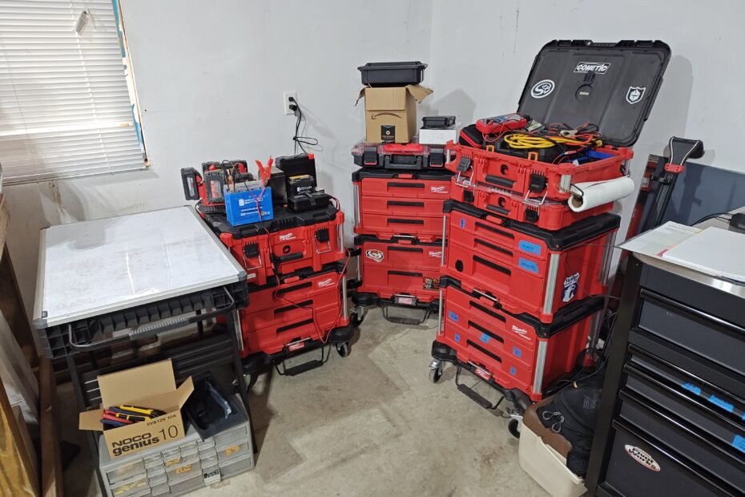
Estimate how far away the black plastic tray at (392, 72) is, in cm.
249.6
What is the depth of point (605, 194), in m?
1.760
